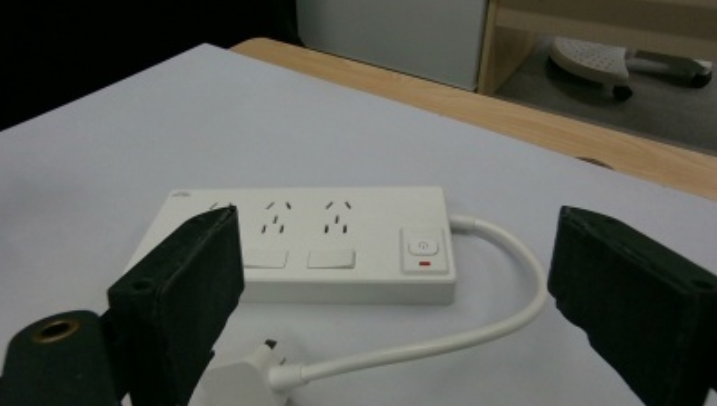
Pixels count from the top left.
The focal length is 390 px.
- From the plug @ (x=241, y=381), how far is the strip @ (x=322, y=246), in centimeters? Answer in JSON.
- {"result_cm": 9.5}
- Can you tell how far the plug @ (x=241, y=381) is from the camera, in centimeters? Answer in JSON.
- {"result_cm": 18.9}
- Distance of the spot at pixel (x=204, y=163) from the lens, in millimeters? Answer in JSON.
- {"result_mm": 374}
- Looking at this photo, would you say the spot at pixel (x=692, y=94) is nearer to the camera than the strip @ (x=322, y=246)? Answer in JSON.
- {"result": false}
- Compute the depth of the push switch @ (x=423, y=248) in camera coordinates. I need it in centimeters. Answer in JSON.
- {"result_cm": 24.6}
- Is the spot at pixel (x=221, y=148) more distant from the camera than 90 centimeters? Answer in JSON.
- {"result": false}
